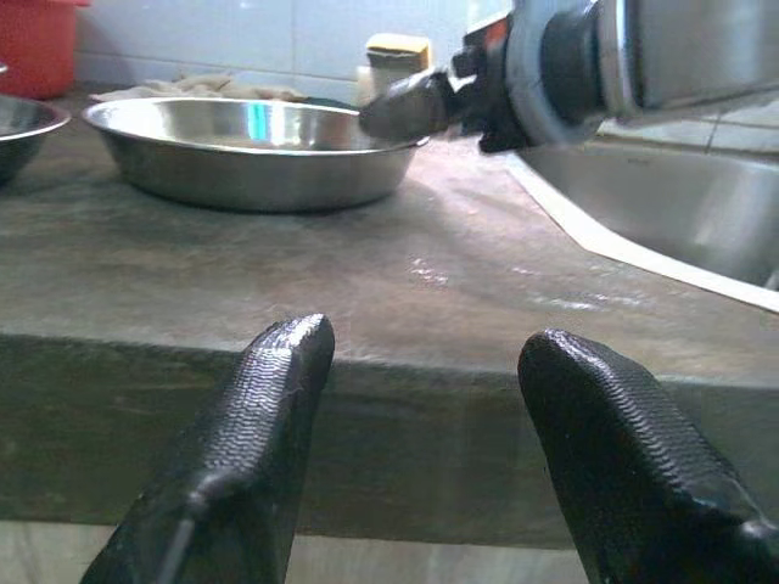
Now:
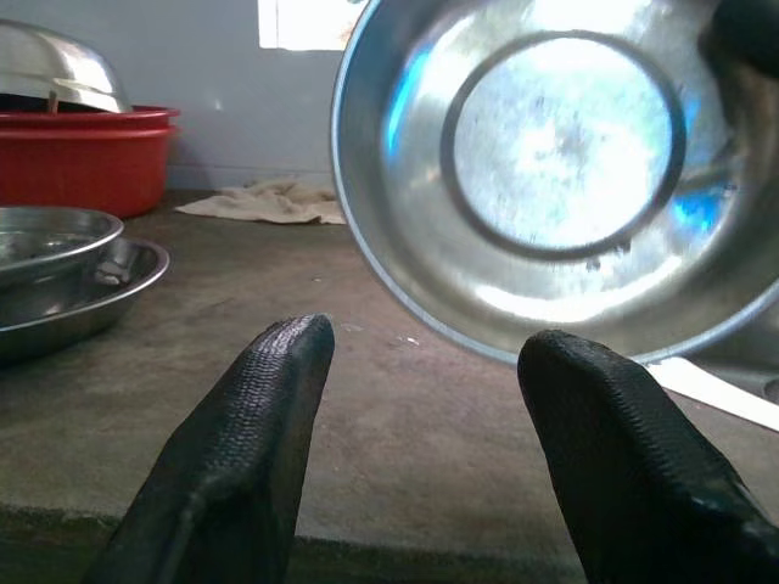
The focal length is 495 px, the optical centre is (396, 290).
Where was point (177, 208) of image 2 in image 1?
[90, 96]
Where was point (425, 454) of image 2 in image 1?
[351, 292]
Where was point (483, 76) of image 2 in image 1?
out of view
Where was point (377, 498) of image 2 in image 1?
hidden
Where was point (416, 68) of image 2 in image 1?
out of view
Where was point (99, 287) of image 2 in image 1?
out of view
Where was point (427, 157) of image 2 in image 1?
out of view
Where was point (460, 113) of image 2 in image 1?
out of view
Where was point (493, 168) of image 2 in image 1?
out of view
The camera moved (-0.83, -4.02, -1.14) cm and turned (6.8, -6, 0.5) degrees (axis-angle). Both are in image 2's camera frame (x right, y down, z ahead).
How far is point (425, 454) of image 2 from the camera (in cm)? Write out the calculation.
Match in image 1: (351, 292)
Lens distortion: small
Corrected for the turn = (351, 292) rotated by (-6.8, 6, -0.5) degrees = (403, 351)
Disparity in y = 351 - 454 = -103 px
Pixels from centre = 351 - 290 = 61 px
Depth = (focal length × move down - pixels from centre × move ahead) / disparity = (495 × (-4.02) - 61 × (-1.14)) / (-103) = (-1989.9 - (-69.54)) / (-103) = -1920.36 / (-103) = 18.6 cm
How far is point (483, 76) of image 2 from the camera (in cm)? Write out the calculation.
Match in image 1: out of view, so can't triangulate
Depth by eye ≈ 18.5 cm
